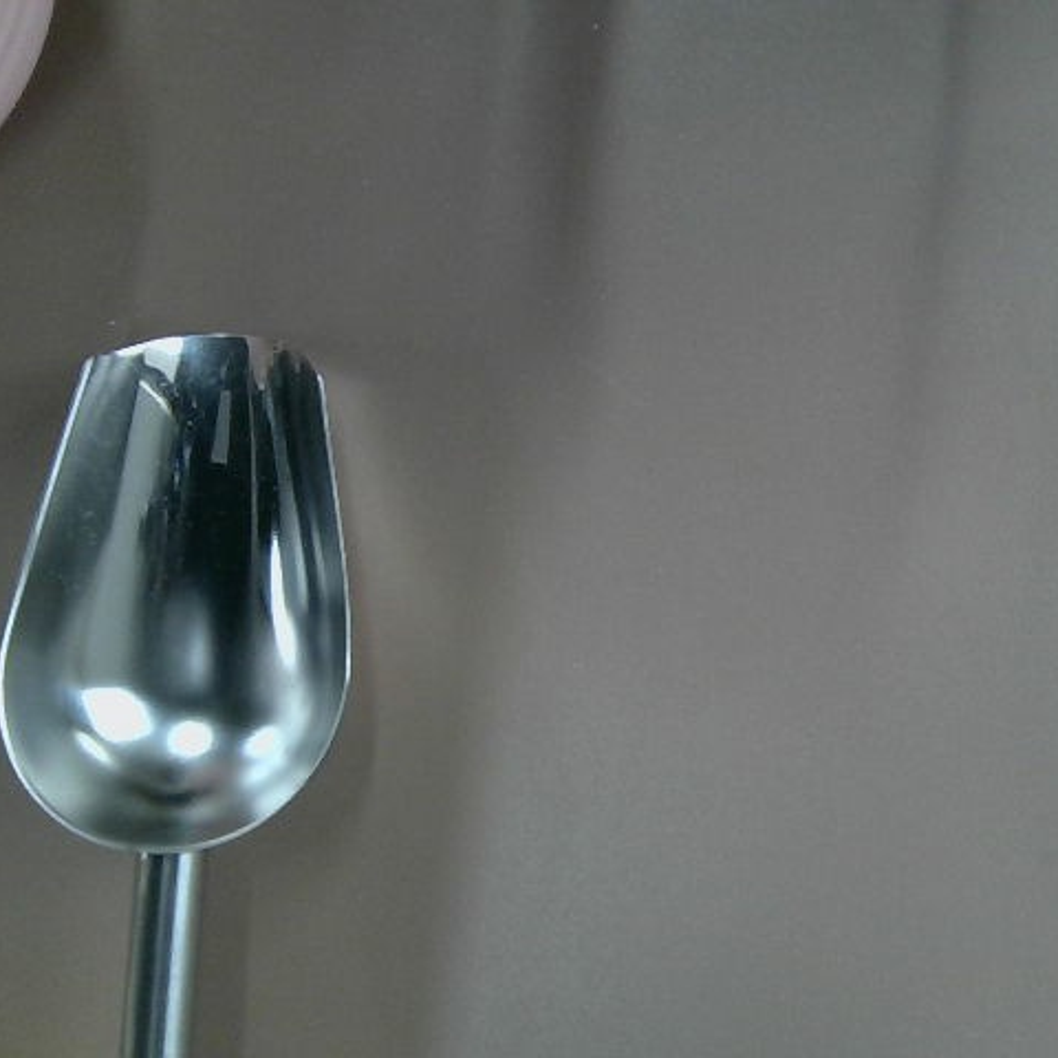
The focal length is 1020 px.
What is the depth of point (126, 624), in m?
0.280
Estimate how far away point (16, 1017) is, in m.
0.320
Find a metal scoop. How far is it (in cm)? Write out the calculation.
Pixel: (173, 660)
Edges: (3, 648), (332, 734)
Apparent span = sqrt((332 - 3)^2 + (734 - 648)^2) = 340 px
Physical span: about 9.2 cm
Depth = focal length * physical span / apparent span = 1020 * 9.2 / 340 = 27.6 cm
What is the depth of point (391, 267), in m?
0.303
